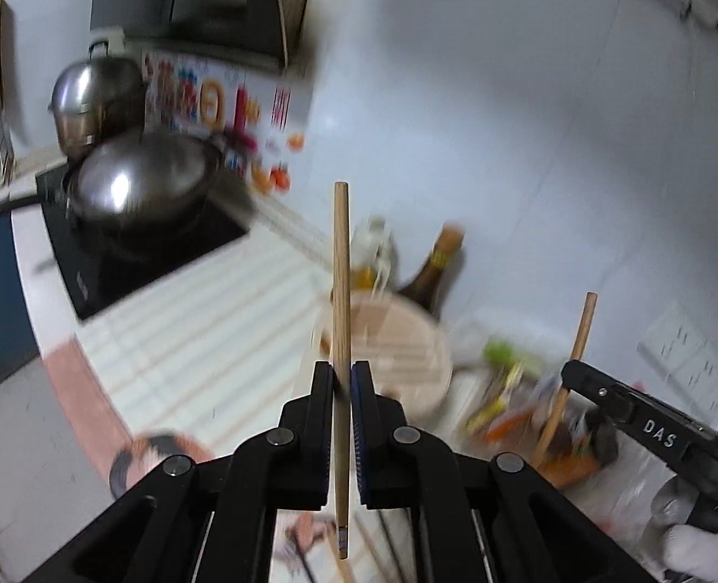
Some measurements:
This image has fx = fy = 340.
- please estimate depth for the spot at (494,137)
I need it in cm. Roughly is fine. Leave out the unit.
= 37
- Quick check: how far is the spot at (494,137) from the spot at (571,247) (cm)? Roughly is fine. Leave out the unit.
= 18
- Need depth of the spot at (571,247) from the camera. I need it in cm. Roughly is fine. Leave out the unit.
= 38
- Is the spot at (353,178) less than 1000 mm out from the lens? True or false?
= True.
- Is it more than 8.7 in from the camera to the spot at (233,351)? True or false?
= True.
